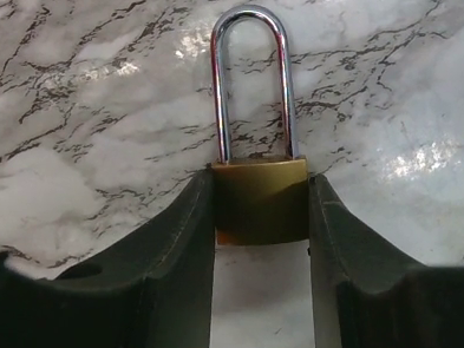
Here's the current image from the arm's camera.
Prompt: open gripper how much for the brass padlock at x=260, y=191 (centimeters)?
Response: 2.5

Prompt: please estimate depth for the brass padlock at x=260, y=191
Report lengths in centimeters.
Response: 14.0

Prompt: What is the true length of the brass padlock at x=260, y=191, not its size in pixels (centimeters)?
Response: 7.4

